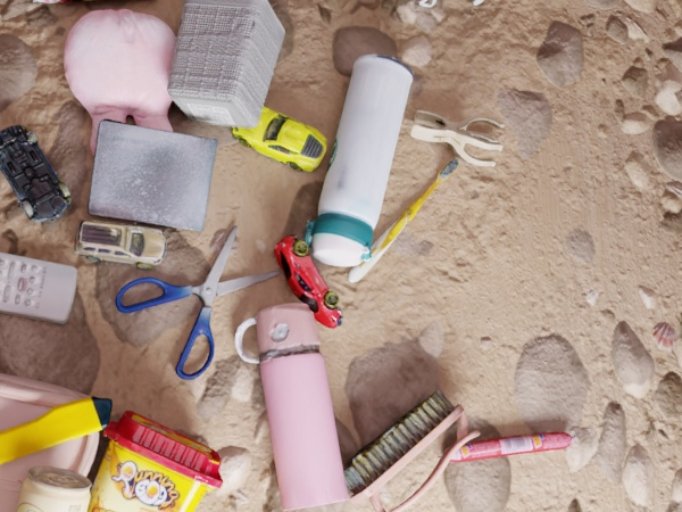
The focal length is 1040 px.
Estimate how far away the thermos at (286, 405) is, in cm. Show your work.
Edge pixels: (272, 306), (308, 509)
Real size across the line of sight ~ 20.3 cm
Size in the image = sqrt((308 - 272)**2 + (509 - 306)**2) = 206 px
Depth = focal length * real size / size in the image = 1040 * 20.3 / 206 = 102.5 cm
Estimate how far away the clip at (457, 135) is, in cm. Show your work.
Edge pixels: (409, 134), (502, 144)
Real size across the line of sight ~ 10.2 cm
Size in the image = sqrt((502 - 409)**2 + (144 - 134)**2) = 94 px
Depth = focal length * real size / size in the image = 1040 * 10.2 / 94 = 112.9 cm
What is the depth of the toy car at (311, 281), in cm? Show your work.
Edge pixels: (283, 237), (333, 328)
Real size across the line of sight ~ 10.6 cm
Size in the image = sqrt((333 - 283)**2 + (328 - 237)**2) = 104 px
Depth = focal length * real size / size in the image = 1040 * 10.6 / 104 = 106.0 cm
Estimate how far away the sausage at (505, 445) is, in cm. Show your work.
Edge pixels: (455, 453), (574, 439)
Real size across the line of sight ~ 12.5 cm
Size in the image = sqrt((574 - 455)**2 + (453 - 439)**2) = 120 px
Depth = focal length * real size / size in the image = 1040 * 12.5 / 120 = 108.3 cm
